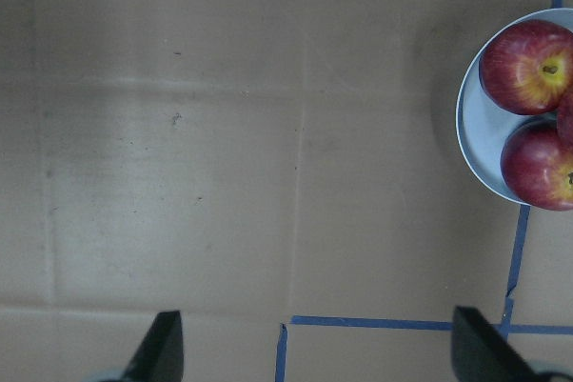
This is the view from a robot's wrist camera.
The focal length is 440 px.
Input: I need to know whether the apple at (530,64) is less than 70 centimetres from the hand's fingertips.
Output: yep
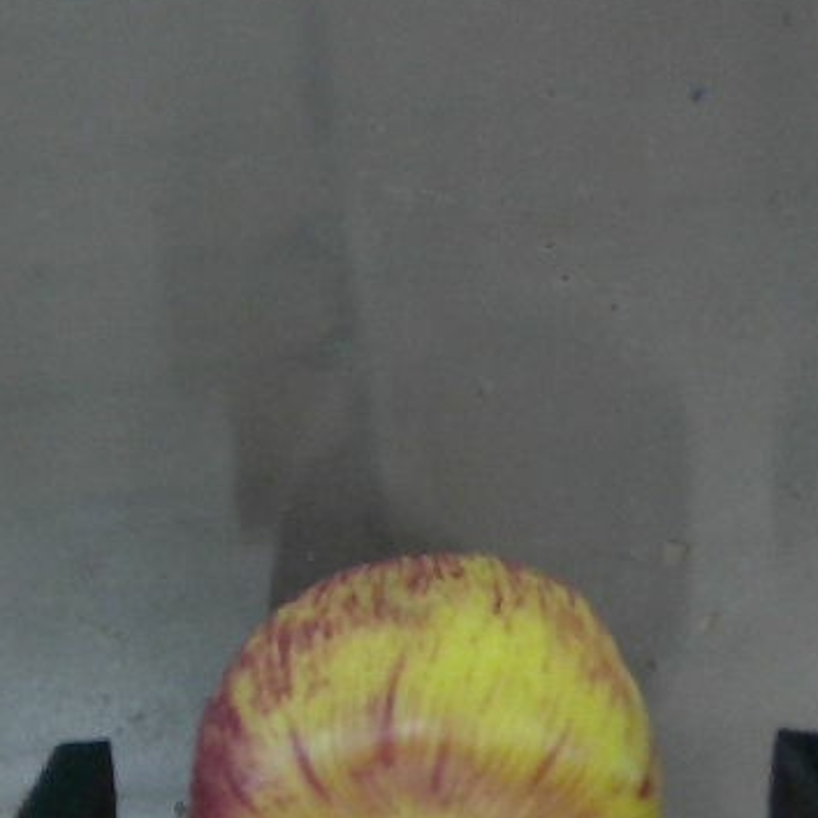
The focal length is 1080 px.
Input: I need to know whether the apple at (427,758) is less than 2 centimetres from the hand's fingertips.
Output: nope
